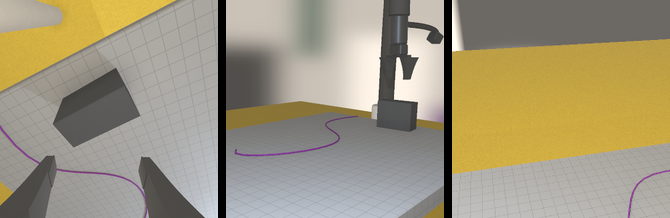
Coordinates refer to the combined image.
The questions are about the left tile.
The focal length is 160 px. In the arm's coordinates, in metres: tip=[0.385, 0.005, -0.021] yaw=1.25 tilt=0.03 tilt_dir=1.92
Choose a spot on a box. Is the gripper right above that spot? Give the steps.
Box: pixel (95, 109)
Going straight down, the gripper lands at: (96, 124)
Offset right in the image ≈ -0.001 m
Offset up in the image ≈ 0.020 m
Image right, in the arm's axes = (cos(yaw), sin(yaw)) = (cos(1.25), sin(1.25)) = (0.315, 0.949)
Image up, in the arm's axes = (-sin(yaw), cos(yaw)) = (-0.949, 0.315)
Move = offset right × image right + offset up × image up = -0.001 × (0.315, 0.949) + 0.020 × (-0.949, 0.315) = (-0.019, 0.005) m
New position = tip + move = (0.385, 0.005) + (-0.019, 0.005) = (0.366, 0.010) m
Distance to move = √((-0.019)² + 0.005²) = 0.01965 m
Lined up (within 0.02 m)? 0.01965 < 0.02, so yes
